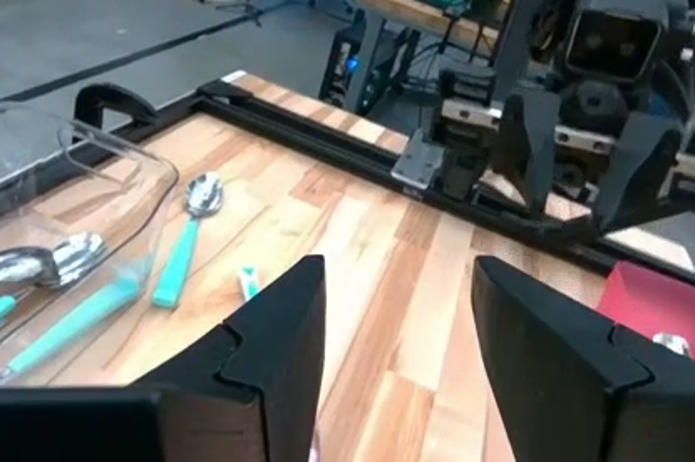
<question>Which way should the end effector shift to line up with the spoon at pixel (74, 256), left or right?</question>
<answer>Left.</answer>
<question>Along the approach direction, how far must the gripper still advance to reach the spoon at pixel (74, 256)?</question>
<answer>Around 284 mm.</answer>
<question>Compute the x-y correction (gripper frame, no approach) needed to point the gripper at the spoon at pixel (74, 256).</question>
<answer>Left 229 mm, down 143 mm.</answer>
